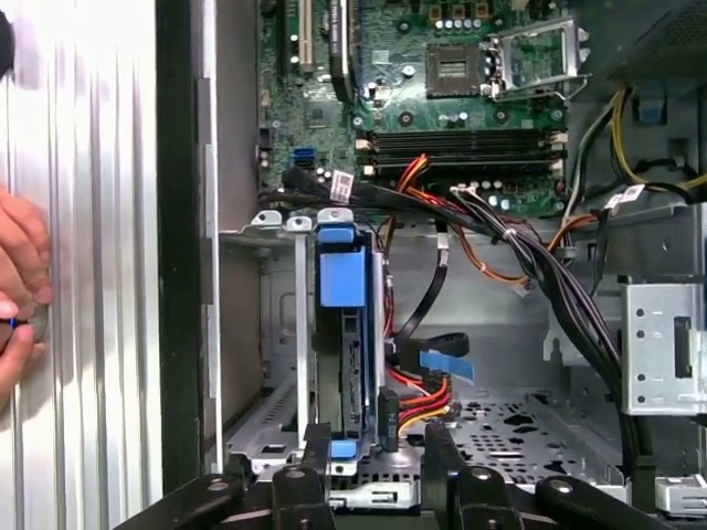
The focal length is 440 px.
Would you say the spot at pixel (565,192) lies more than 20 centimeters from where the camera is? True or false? true
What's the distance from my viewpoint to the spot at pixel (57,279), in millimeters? Estimated at 391 millimeters.
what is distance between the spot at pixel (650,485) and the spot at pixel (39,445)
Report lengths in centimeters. The distance is about 46.6 centimeters.
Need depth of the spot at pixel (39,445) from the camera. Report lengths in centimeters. It's roughly 39.2 centimeters from the lens.
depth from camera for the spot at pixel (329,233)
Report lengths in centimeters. It's about 21.0 centimeters away.
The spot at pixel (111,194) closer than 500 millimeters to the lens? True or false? true
